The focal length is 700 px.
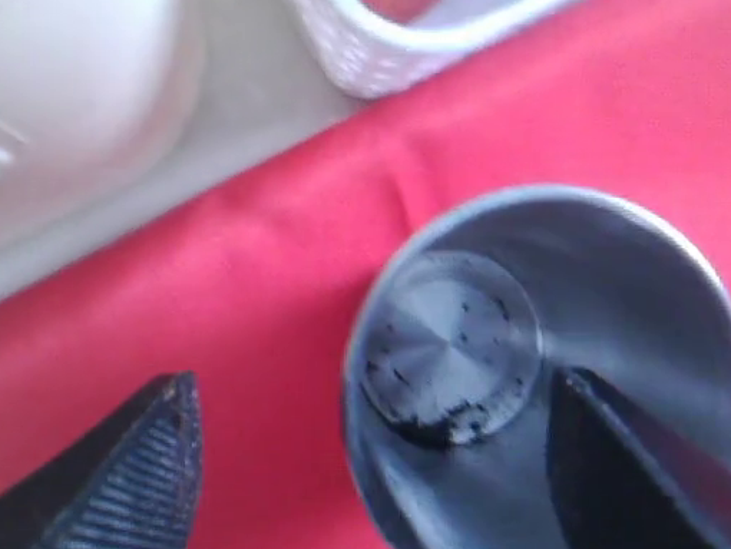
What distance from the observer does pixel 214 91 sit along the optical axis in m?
0.20

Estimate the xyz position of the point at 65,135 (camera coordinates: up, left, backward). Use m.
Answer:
(0.025, 0.055, -0.128)

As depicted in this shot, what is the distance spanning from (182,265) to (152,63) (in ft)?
0.20

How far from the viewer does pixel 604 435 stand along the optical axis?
97 mm

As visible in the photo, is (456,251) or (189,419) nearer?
(189,419)

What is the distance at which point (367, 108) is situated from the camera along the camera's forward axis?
7.54 inches

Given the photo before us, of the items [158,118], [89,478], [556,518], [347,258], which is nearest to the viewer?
[89,478]

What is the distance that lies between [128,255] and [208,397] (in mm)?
44

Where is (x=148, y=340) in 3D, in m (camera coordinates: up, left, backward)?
(-0.017, 0.057, -0.186)

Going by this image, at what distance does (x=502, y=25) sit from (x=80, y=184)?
114 millimetres

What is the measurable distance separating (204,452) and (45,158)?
3.70 inches

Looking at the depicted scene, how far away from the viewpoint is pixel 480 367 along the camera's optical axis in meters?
0.20

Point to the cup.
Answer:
(542,383)

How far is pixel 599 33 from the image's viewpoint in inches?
7.95

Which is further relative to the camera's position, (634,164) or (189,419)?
(634,164)

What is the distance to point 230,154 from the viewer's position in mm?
200

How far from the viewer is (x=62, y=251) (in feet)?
0.63

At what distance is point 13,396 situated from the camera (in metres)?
0.18
